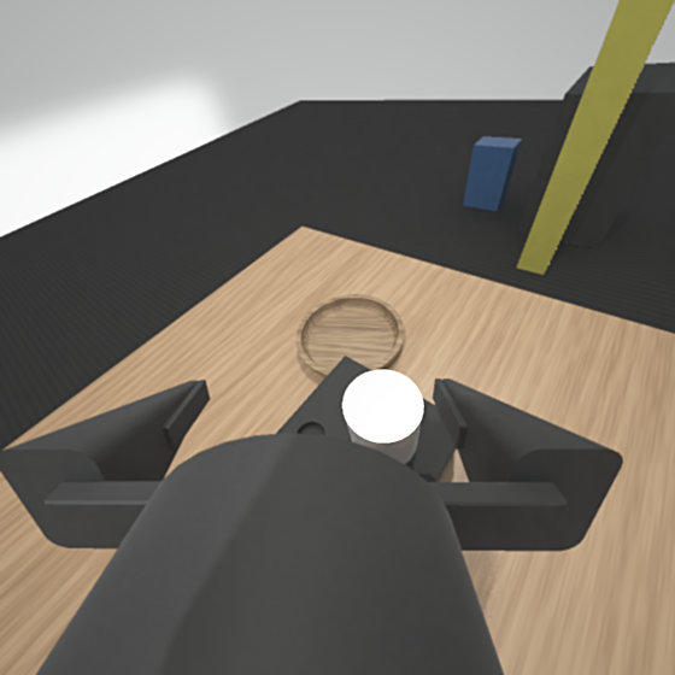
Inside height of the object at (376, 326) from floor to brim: 0.011 metres
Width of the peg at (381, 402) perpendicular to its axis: 0.037 metres
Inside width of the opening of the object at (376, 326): 0.090 metres
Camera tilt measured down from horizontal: 49°
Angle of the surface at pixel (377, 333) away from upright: 90°
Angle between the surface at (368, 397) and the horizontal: 0°
